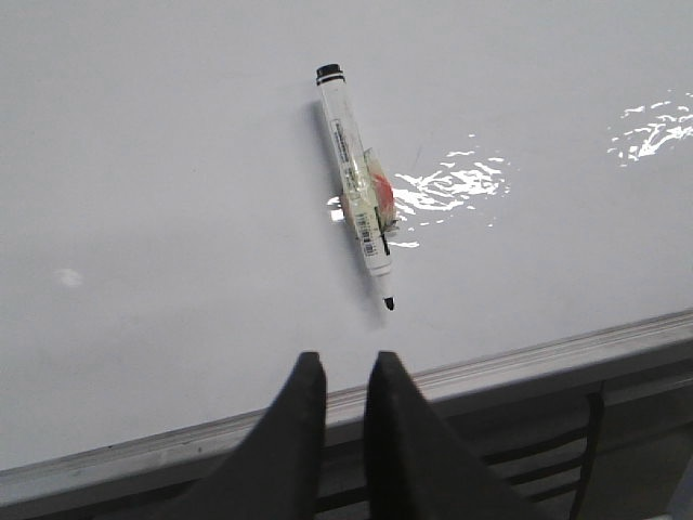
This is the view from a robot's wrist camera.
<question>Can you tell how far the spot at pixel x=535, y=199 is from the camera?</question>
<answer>about 32 cm</answer>
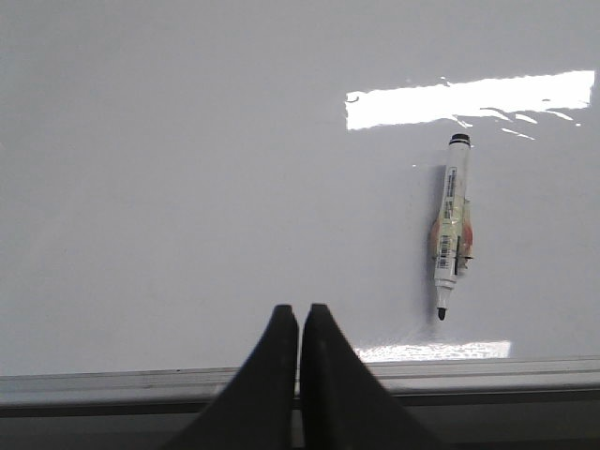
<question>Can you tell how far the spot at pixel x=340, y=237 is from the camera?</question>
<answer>about 35 cm</answer>
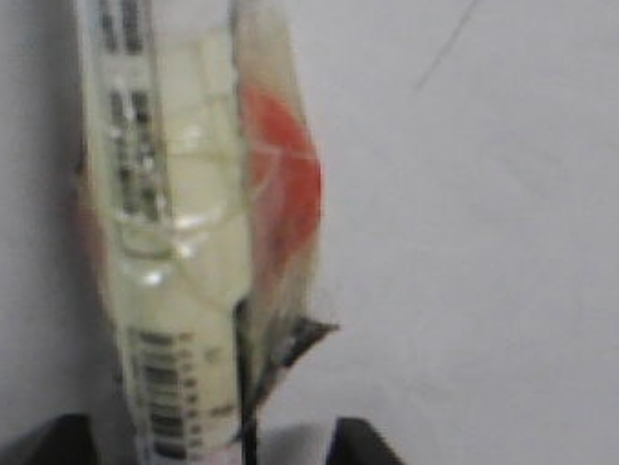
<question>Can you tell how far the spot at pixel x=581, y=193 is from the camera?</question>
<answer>about 13 cm</answer>
